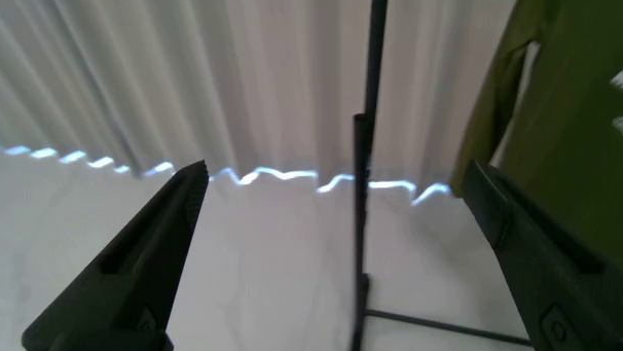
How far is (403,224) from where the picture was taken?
132.4cm

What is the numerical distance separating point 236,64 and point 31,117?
120.1 cm

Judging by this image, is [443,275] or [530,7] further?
[443,275]

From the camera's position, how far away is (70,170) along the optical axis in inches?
67.64

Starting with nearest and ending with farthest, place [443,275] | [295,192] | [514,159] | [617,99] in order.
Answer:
[617,99] → [514,159] → [443,275] → [295,192]

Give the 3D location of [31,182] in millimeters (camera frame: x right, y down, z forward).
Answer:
(-1430, 37, 1667)

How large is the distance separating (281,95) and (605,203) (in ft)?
3.48

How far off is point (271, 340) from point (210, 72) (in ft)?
3.11

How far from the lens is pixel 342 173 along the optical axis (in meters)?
1.53

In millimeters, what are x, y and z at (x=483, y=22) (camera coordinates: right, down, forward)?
(520, -463, 1009)

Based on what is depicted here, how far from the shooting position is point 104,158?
1697 mm

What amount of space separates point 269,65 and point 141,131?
704mm

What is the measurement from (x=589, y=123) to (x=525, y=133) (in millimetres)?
93

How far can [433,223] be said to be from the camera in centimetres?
131.9

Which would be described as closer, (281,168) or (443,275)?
(443,275)

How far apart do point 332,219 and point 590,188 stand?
96.4 centimetres

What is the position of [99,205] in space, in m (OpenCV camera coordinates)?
(-0.975, 0.137, 1.508)

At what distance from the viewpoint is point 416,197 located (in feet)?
4.72

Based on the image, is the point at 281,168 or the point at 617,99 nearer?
the point at 617,99

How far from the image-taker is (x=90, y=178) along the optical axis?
165.6cm

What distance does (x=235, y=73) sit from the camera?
1.27m

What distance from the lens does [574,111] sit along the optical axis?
1.583ft

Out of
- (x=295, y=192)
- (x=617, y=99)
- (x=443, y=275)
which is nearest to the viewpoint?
(x=617, y=99)
